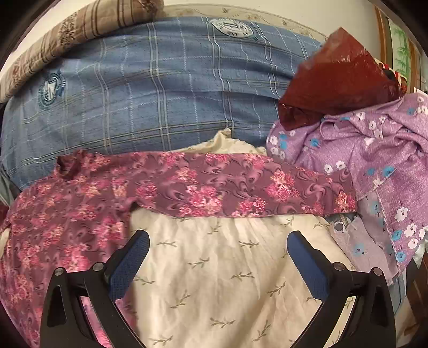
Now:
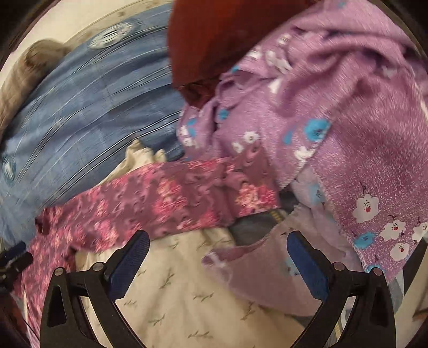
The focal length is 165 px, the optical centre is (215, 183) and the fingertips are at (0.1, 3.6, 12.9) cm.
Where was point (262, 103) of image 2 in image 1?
[356, 147]
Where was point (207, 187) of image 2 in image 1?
[321, 186]
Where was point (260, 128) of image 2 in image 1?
[351, 161]
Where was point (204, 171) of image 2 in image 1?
[309, 176]
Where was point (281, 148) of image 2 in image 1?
[362, 176]
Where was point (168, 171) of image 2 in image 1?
[283, 166]
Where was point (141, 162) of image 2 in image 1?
[240, 150]
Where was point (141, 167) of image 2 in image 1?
[246, 154]
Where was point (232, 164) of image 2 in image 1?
[329, 177]
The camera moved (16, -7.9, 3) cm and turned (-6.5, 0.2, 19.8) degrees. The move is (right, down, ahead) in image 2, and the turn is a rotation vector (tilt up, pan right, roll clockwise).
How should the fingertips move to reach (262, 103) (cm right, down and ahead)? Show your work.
Same point in image 1: (356, 147)
Lens distortion: too large to triangulate
Estimated depth ≈ 16.0 cm
Right of the camera ≈ 5.2 cm
Down from the camera ≈ -8.8 cm
Offset = (right, down, depth) − fingertips = (5.2, -8.8, 16.0) − (0.1, 3.6, 12.9) = (5.1, -12.4, 3.1) cm
Between the fingers? no
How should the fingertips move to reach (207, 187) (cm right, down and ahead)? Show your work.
Same point in image 1: (321, 186)
Lens distortion: too large to triangulate
Estimated depth ≈ 19.6 cm
Right of the camera = (x − centre x) × depth / focal length = (207 − 215) × 19.6 / 165 = -1.0 cm
Down from the camera = (y − centre y) × depth / focal length = (187 − 183) × 19.6 / 165 = 0.5 cm
Offset = (right, down, depth) − fingertips = (-1.0, 0.5, 19.6) − (0.1, 3.6, 12.9) = (-1.1, -3.1, 6.7) cm
Between the fingers? no
